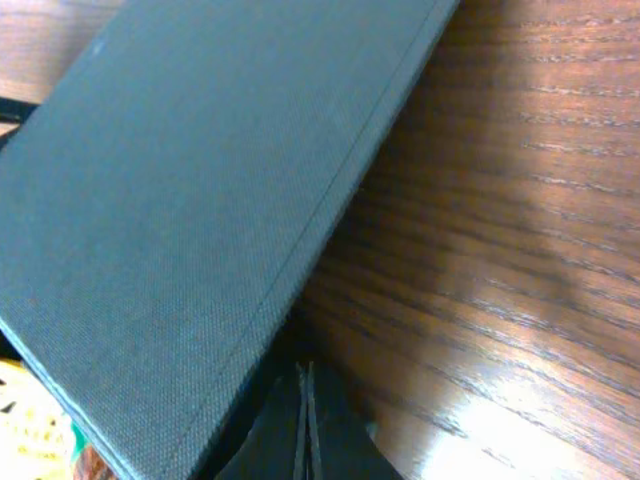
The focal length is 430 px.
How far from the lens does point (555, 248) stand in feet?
0.376

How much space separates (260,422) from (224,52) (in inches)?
5.03

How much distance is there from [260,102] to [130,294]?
0.065m

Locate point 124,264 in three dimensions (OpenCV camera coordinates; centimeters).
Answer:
(-5.4, 0.7, 11.7)

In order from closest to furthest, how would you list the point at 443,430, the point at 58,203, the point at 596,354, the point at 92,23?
the point at 596,354 < the point at 443,430 < the point at 58,203 < the point at 92,23

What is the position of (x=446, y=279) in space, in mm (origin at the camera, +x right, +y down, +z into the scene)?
(38, 12, 131)

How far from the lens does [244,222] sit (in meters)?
0.104

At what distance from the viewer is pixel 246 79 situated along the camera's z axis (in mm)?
135

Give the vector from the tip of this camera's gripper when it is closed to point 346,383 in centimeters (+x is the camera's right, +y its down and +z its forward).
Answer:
(1.3, 1.5, 5.5)

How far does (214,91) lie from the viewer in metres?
0.141

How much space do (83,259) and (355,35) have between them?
0.103 metres

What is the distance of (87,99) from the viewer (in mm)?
189

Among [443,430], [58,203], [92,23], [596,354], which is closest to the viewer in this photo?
[596,354]

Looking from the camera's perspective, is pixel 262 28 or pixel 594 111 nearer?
pixel 594 111

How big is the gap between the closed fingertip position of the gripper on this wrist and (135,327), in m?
0.043

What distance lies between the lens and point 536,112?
0.119m

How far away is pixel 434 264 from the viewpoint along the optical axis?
0.439 feet

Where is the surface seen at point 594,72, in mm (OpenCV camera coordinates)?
(69, -42, 111)

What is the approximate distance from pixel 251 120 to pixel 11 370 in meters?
0.150

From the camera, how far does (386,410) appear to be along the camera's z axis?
0.141 meters

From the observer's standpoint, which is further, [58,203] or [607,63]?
[58,203]

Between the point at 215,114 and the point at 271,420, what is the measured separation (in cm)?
9.7

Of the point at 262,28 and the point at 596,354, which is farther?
the point at 262,28

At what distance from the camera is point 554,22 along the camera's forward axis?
117 millimetres

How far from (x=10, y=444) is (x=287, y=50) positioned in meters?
0.189

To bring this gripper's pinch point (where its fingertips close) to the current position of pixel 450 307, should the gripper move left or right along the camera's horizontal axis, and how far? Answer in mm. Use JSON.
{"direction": "right", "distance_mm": 43}

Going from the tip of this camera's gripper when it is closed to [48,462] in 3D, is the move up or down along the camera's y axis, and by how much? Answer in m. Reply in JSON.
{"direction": "down", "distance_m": 0.052}
